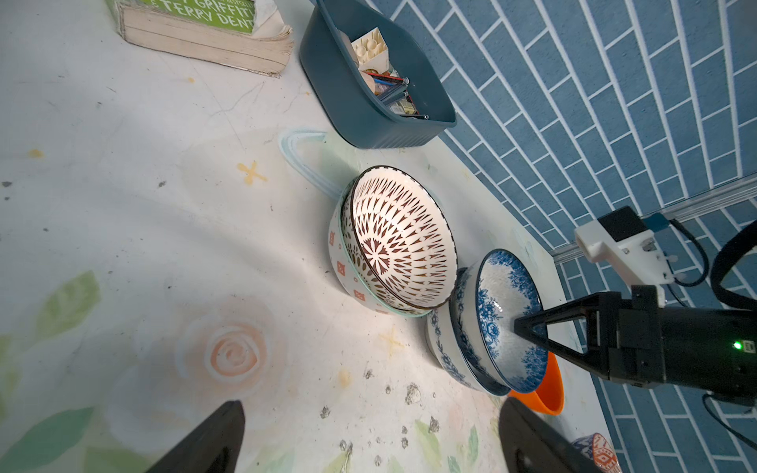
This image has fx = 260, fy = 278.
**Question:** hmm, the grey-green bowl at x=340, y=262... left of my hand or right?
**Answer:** left

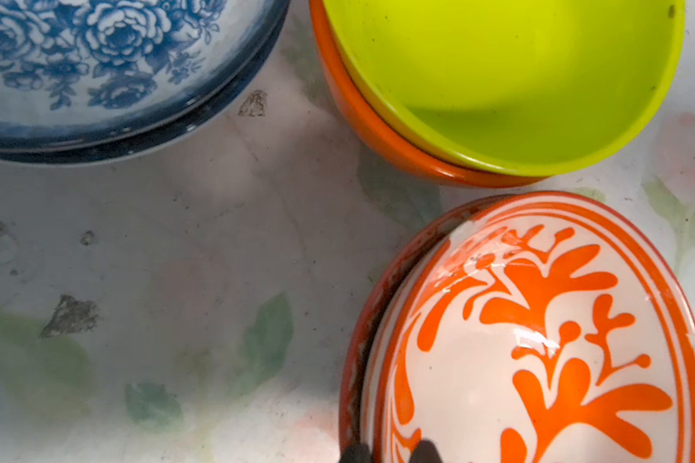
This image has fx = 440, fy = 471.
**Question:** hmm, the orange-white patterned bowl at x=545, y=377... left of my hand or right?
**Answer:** right

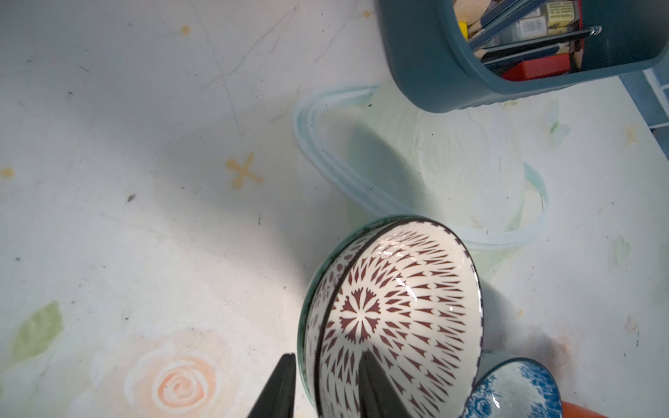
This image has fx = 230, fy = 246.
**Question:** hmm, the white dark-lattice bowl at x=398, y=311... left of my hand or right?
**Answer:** right

